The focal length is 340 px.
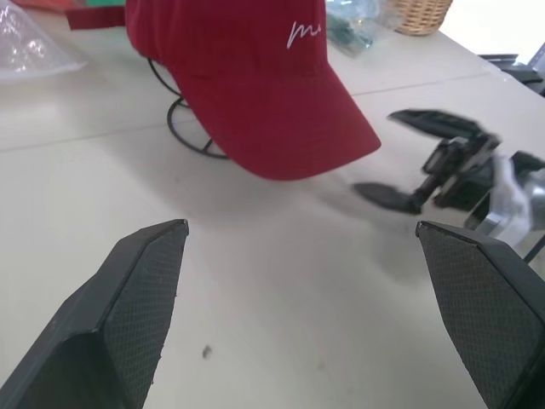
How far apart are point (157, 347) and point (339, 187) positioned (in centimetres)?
29.6

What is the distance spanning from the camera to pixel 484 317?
0.071 m

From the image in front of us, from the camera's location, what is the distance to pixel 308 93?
0.280 m

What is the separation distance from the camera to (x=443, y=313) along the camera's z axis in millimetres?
88

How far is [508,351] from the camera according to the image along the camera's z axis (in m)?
0.064

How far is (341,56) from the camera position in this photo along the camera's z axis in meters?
0.566

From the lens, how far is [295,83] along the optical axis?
10.79 inches

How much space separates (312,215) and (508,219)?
0.155 meters

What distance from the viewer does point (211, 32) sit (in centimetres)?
24.0

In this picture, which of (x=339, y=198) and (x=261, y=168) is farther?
(x=339, y=198)

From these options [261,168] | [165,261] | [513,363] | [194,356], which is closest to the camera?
[513,363]

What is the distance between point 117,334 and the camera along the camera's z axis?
0.198 ft

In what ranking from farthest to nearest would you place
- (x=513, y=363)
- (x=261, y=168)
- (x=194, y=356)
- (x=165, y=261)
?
(x=261, y=168)
(x=194, y=356)
(x=165, y=261)
(x=513, y=363)

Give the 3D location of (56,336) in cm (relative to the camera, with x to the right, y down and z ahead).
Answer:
(-3.6, 2.2, 5.5)

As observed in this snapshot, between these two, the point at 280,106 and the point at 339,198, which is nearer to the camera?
the point at 280,106

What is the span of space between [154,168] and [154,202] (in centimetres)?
4.3

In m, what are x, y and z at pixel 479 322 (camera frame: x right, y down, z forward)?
(0.045, 0.025, 0.073)

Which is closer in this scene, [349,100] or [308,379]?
[308,379]

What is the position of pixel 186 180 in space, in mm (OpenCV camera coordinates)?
(-82, -25, 317)

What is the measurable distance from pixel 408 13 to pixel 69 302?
2.662 feet

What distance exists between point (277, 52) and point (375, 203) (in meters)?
0.168

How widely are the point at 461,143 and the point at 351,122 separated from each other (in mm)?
94

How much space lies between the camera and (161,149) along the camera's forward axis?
1.103 ft
